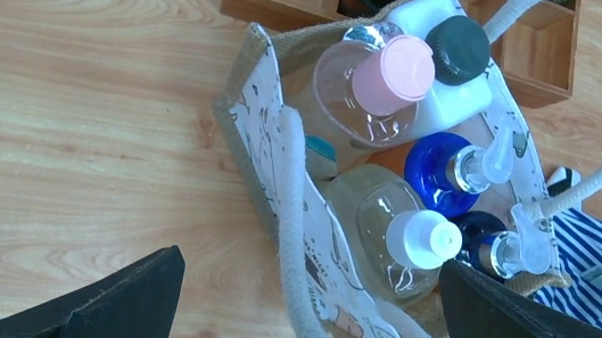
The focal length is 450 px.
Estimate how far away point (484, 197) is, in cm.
31.8
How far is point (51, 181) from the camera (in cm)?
32.9
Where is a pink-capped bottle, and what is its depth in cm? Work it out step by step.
Position in the image: (359, 104)
Opposite edges: (336, 43), (388, 147)
Apparent size = √((388 - 336)² + (147 - 43)²) = 116 px
True size ≈ 6.1 cm
Depth = focal length × true size / apparent size = 450 × 6.1 / 116 = 23.7 cm
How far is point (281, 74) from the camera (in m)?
0.251
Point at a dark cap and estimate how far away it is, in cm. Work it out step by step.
Position in the image: (458, 41)
Opposite edges: (450, 17), (468, 80)
Apparent size = √((468 - 450)² + (80 - 17)²) = 66 px
True size ≈ 3.5 cm
Depth = focal length × true size / apparent size = 450 × 3.5 / 66 = 23.9 cm
